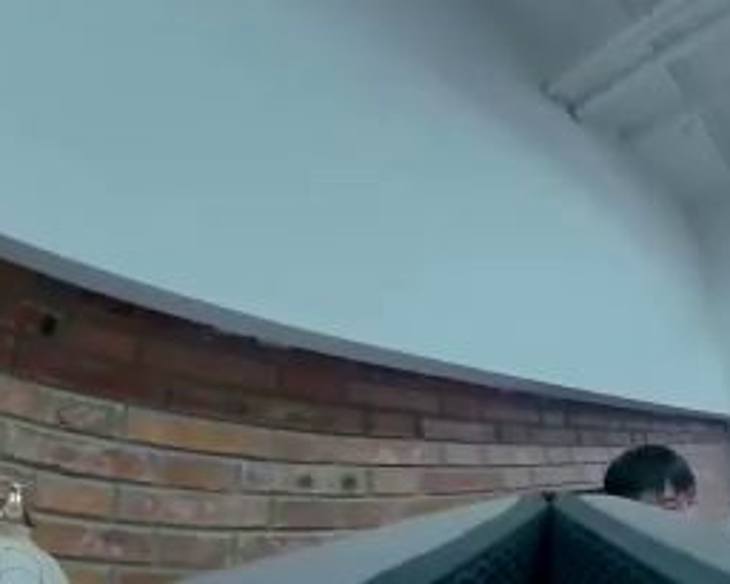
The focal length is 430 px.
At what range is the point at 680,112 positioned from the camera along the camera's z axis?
1873 mm

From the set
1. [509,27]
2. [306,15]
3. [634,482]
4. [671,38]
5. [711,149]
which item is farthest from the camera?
[711,149]

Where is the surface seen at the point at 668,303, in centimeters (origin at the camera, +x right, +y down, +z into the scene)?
(142.8, 6.1, 170.5)

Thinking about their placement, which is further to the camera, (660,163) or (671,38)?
(660,163)

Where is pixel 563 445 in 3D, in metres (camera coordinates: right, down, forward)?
(0.555, 0.471, 1.138)

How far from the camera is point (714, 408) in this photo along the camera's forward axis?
1605 mm

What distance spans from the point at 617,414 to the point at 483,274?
846 millimetres

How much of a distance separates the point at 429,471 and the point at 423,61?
111.7 centimetres

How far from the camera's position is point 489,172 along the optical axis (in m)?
1.20

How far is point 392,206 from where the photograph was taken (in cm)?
94.2

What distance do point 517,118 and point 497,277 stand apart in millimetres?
728

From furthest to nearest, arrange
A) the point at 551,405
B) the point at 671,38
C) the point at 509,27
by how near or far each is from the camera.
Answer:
1. the point at 509,27
2. the point at 671,38
3. the point at 551,405

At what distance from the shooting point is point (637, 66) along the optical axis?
1.46 meters

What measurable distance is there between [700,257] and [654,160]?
80.2 centimetres

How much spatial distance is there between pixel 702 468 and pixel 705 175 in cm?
205.5

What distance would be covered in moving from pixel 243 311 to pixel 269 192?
0.23 metres

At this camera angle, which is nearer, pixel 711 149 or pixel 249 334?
pixel 249 334

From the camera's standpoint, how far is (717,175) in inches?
88.94

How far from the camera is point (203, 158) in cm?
74.7

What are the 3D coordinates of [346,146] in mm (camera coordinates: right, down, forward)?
(-49, -307, 933)

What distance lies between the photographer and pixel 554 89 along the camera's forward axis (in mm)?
1657

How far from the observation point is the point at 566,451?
113.6 centimetres

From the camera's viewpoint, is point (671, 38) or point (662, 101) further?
point (662, 101)
